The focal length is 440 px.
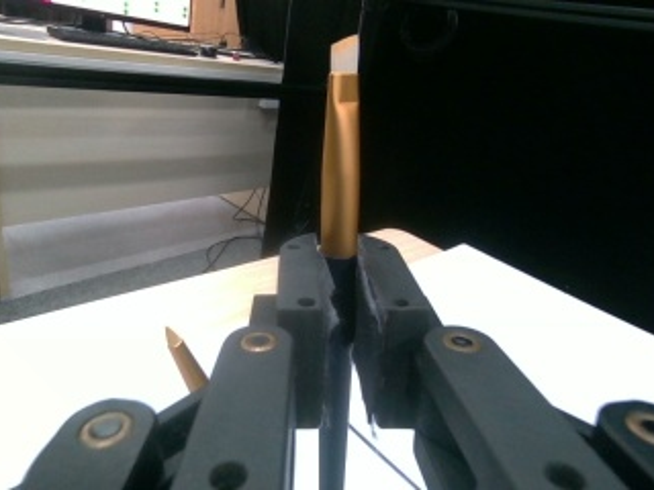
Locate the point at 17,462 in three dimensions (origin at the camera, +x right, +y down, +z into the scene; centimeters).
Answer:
(-14.5, 10.2, 19.5)

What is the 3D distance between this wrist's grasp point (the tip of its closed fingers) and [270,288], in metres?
0.31

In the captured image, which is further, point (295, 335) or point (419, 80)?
point (419, 80)

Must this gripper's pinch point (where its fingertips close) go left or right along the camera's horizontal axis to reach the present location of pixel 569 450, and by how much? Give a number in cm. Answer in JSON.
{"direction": "right", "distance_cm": 2.5}

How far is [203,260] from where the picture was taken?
5.831ft

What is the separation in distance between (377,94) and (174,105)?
67.9 centimetres

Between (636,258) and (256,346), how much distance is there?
124.7cm

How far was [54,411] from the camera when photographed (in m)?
0.23

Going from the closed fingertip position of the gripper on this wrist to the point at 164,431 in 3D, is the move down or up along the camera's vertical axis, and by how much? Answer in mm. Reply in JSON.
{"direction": "down", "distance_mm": 20}

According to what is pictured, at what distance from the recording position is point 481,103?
128.4 cm

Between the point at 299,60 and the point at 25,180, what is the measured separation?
851 mm

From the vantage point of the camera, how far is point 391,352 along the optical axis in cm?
7.7

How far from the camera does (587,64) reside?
108.4cm

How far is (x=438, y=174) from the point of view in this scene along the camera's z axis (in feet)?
4.65

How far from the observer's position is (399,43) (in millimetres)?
1440

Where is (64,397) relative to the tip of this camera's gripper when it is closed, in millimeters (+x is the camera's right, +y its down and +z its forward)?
(-150, 80, 125)

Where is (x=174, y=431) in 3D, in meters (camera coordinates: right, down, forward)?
(-0.022, 0.027, 0.061)

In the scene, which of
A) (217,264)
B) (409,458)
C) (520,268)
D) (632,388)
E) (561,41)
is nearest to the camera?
(409,458)

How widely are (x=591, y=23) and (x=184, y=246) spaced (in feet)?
4.93

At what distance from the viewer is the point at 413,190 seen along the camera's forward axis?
4.909 feet

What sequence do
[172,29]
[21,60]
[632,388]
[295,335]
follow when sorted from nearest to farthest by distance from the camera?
[295,335], [632,388], [21,60], [172,29]

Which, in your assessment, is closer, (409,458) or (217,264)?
(409,458)

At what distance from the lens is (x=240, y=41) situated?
80.72 inches

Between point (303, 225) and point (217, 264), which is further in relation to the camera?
point (217, 264)

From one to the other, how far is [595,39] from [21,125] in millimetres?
1447

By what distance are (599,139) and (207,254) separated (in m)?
1.40

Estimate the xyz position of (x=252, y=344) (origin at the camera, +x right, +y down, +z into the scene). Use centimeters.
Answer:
(-1.2, 1.6, 6.9)
